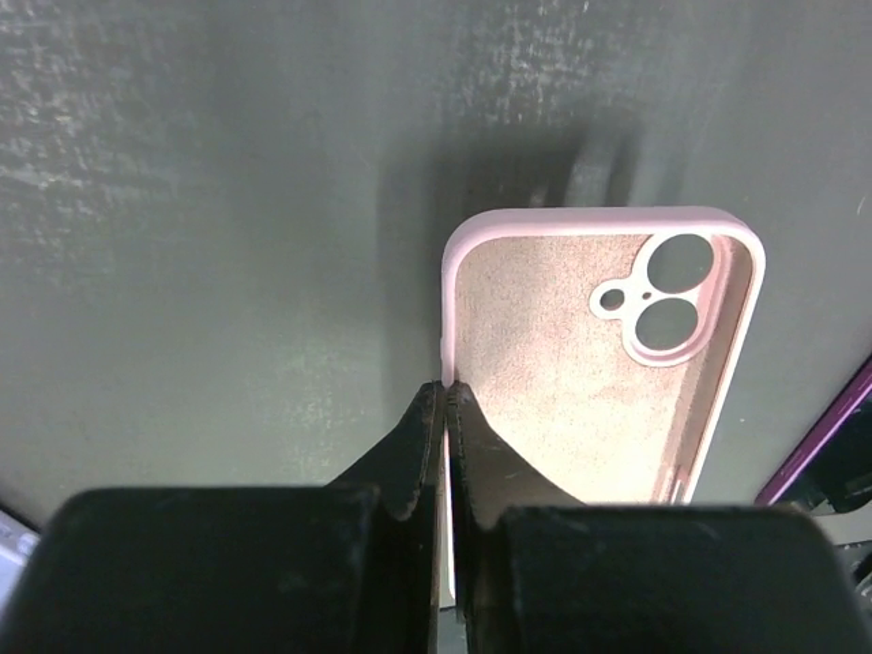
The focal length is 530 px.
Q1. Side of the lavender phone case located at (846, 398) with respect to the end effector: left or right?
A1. right

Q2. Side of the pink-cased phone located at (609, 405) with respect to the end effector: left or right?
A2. right

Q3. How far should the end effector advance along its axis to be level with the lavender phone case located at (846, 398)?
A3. 0.047 m

